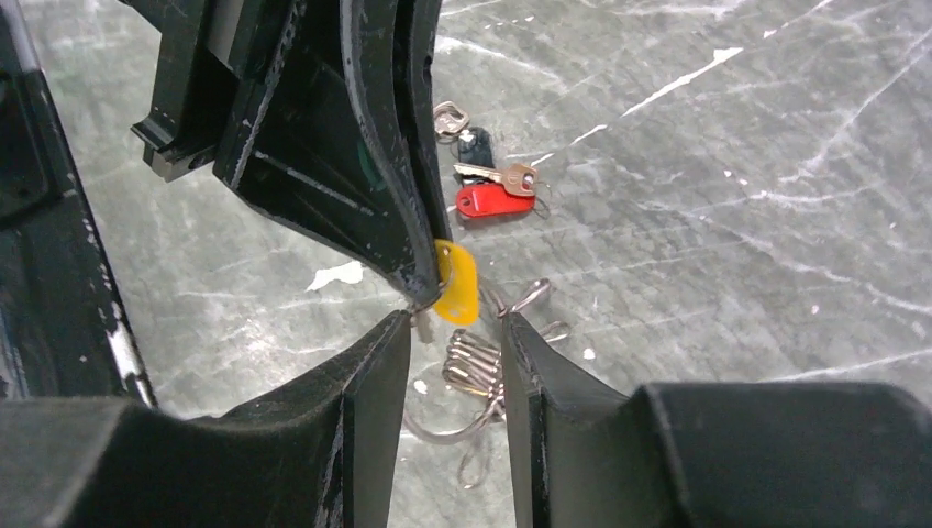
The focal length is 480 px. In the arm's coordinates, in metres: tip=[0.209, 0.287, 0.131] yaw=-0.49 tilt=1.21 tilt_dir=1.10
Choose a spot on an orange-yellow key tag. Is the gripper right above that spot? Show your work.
Orange-yellow key tag: at (457, 303)
Going straight down, the gripper lands at: (476, 369)
Offset right in the picture ≈ -0.003 m
Offset up in the picture ≈ 0.016 m
Picture right, in the arm's axes = (cos(yaw), sin(yaw)) = (cos(-0.49), sin(-0.49)) = (0.882, -0.471)
Picture up, in the arm's axes = (-sin(yaw), cos(yaw)) = (0.471, 0.882)
Move = offset right · picture right + offset up · picture up = -0.003 · (0.882, -0.471) + 0.016 · (0.471, 0.882) = (0.005, 0.016) m
Target = tip + move = (0.209, 0.287) + (0.005, 0.016) = (0.214, 0.303) m
Distance to move = √(0.005² + 0.016²) = 0.017 m
Lined up (within 0.02 m)? 0.017 < 0.02, so yes
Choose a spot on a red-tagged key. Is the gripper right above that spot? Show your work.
Red-tagged key: at (484, 200)
Going straight down, the gripper lands at: (476, 369)
Offset right in the picture ≈ 0.006 m
Offset up in the picture ≈ 0.099 m
Picture right, in the arm's axes = (cos(yaw), sin(yaw)) = (cos(-0.49), sin(-0.49)) = (0.882, -0.471)
Picture up, in the arm's axes = (-sin(yaw), cos(yaw)) = (0.471, 0.882)
Move = offset right · picture right + offset up · picture up = 0.006 · (0.882, -0.471) + 0.099 · (0.471, 0.882) = (0.052, 0.084) m
Target = tip + move = (0.209, 0.287) + (0.052, 0.084) = (0.261, 0.371) m
Distance to move = √(0.052² + 0.084²) = 0.099 m
Lined up (within 0.02 m)? 0.099 ≥ 0.02, so no
